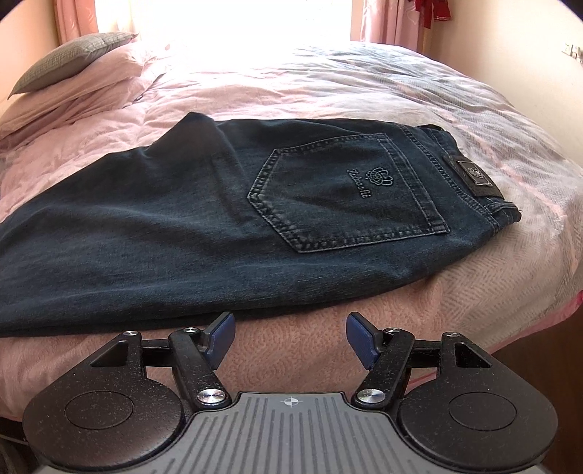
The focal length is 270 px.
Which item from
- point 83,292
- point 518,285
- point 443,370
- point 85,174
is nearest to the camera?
point 443,370

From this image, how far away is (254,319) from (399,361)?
0.110 metres

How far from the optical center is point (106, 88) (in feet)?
1.806

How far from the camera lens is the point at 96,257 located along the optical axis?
186 mm

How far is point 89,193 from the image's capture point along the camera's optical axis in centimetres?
24.2

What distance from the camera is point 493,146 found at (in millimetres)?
360

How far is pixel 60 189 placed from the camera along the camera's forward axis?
24.3 cm

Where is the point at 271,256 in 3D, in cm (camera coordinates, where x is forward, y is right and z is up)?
(19.8, -1.2, -0.4)

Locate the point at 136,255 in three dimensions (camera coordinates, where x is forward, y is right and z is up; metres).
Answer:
(0.192, -0.121, -0.004)

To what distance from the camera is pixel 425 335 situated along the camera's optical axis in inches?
6.92

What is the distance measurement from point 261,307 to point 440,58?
2407 millimetres

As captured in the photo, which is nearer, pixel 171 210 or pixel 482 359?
pixel 482 359

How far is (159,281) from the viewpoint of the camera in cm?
17.5

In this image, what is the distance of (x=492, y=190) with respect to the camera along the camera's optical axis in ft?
0.744

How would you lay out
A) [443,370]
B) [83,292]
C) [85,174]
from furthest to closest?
[85,174], [83,292], [443,370]

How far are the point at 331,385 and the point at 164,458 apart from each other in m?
0.155

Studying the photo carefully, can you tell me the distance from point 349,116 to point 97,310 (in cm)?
39.1

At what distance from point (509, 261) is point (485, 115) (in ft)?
1.788

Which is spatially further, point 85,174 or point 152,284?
point 85,174

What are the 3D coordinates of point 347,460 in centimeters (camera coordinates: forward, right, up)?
(3.7, 1.1, -3.8)

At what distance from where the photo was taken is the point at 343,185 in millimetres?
239

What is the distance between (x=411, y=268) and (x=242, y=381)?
5.43 inches
